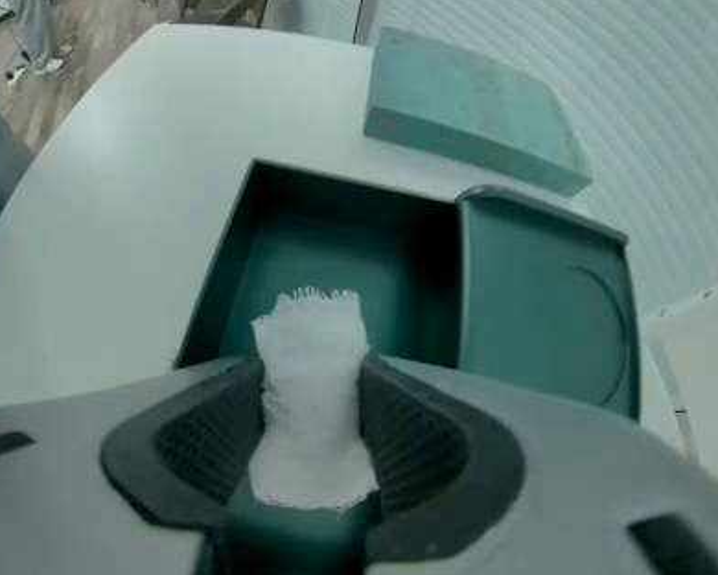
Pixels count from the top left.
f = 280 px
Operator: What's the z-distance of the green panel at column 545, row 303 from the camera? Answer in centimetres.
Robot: 16
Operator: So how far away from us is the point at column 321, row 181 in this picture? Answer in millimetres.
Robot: 148
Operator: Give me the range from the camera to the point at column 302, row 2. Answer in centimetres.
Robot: 67
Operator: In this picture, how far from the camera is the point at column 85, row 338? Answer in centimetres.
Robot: 13
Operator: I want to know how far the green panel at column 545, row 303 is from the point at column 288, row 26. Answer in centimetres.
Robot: 136
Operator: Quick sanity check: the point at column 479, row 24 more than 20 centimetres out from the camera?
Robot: Yes.
